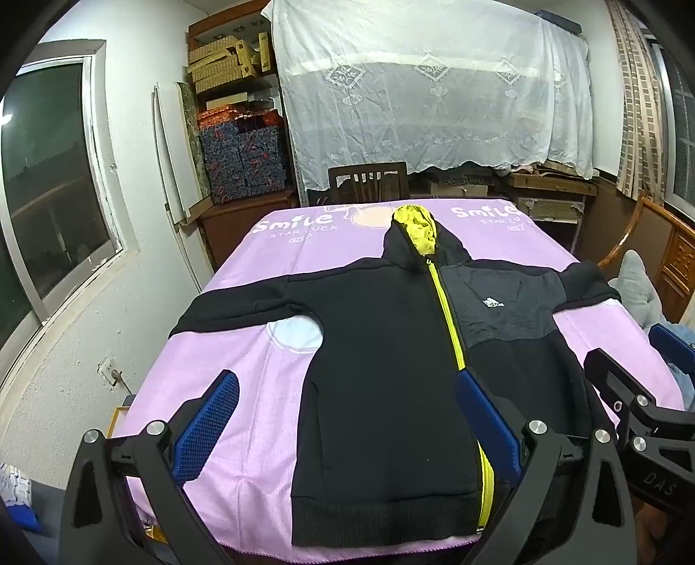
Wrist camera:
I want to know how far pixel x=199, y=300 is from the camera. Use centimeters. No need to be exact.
47
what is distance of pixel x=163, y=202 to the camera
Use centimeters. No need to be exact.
110
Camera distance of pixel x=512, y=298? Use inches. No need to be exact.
15
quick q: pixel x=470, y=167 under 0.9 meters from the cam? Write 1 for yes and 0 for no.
0
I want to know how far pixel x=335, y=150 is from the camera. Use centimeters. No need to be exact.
117
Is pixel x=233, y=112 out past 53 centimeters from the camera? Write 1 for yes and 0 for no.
1
